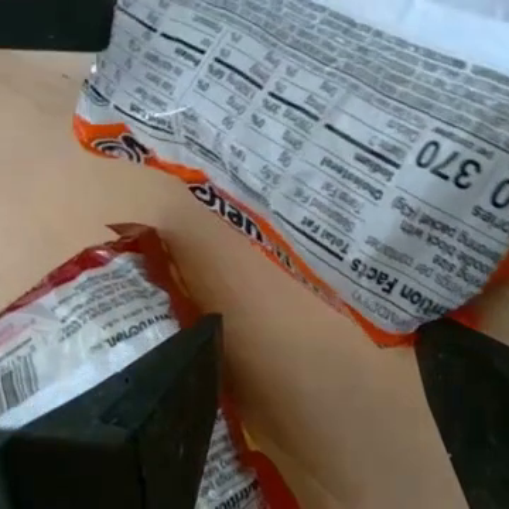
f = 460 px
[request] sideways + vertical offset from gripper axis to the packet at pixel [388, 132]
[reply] Right: 0.4in, then up: 1.8in.
